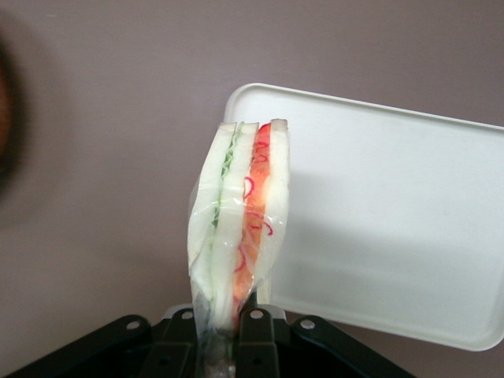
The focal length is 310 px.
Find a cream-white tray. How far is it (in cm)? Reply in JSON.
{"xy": [394, 213], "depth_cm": 36.6}
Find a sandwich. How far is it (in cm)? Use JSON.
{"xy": [239, 216], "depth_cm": 15.6}
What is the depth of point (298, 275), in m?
0.38
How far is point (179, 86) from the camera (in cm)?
37.3
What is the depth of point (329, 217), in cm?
37.3
